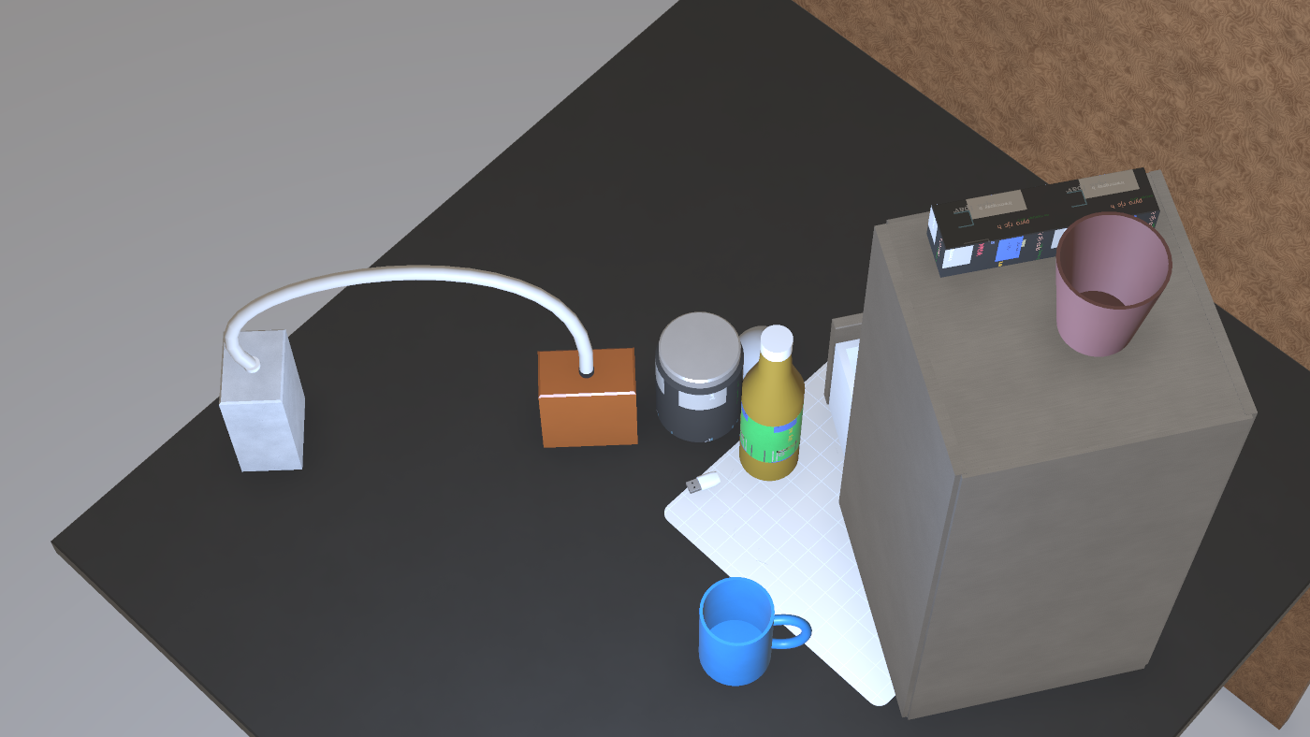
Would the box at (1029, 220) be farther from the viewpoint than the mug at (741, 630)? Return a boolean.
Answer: False
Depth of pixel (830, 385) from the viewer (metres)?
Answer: The depth is 2.40 metres.
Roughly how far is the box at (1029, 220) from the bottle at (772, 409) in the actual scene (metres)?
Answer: 0.45 metres or so.
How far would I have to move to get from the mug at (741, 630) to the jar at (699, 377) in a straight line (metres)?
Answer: That's roughly 0.25 metres.
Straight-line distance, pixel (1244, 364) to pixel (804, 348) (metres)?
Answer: About 0.45 metres, straight-line.
